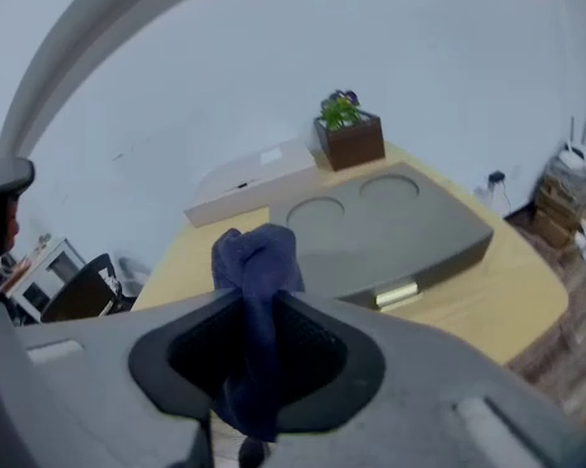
distance to point [115, 218] minus distance to point [277, 196] (cm): 30.2
which farther the dark blue cloth at [258, 256] vs point [93, 263]: point [93, 263]
real distance the dark blue cloth at [258, 256] to point [249, 198] (cm): 30.7
Distance (point [277, 196], point [93, 263]) (cm): 96.3
